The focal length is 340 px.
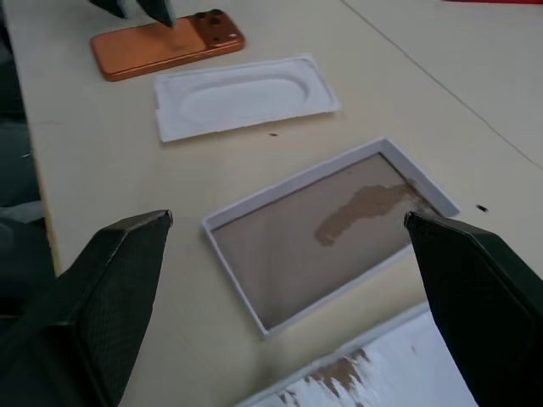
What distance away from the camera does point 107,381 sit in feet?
0.20

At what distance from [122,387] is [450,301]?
0.07 meters

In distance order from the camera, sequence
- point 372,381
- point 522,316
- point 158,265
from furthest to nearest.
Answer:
point 372,381 > point 158,265 > point 522,316

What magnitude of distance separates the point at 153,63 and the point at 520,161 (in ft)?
1.19

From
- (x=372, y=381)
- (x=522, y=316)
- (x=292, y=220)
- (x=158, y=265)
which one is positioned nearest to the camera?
(x=522, y=316)

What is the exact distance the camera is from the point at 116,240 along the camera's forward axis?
68mm

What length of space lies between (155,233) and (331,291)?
0.16 metres

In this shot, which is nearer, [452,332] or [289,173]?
[452,332]

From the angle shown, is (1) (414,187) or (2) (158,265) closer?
(2) (158,265)

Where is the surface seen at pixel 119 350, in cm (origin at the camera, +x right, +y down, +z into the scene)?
(-2.9, 2.9, 6.5)

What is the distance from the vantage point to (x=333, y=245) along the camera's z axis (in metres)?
0.24

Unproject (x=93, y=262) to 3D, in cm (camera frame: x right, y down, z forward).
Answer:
(-3.3, 1.1, 6.3)

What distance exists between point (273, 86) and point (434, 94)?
175mm

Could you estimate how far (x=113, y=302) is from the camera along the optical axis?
0.207ft

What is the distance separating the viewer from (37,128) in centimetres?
30.0

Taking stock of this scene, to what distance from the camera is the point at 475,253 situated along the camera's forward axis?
2.69 inches

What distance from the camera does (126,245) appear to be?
0.07 metres

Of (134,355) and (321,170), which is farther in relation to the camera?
(321,170)

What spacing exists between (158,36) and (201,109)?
0.12 meters

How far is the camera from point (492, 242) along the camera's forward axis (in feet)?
0.23

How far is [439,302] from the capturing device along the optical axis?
83mm

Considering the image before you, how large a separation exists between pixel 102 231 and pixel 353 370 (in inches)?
6.11

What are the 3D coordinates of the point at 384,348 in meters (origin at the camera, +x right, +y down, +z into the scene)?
(0.066, 0.082, 0.187)
